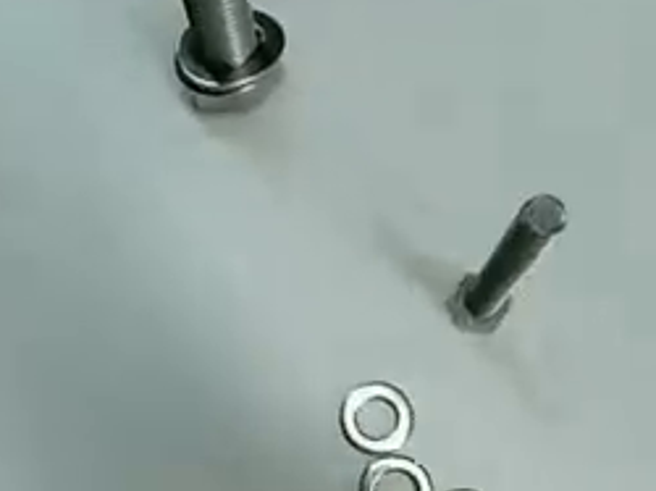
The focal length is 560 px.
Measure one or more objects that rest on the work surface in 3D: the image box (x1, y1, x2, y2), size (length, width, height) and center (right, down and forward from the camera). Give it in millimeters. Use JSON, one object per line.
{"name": "silver metal bolt", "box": [449, 194, 567, 333], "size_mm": [13, 11, 60], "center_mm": [40, 6, 125]}

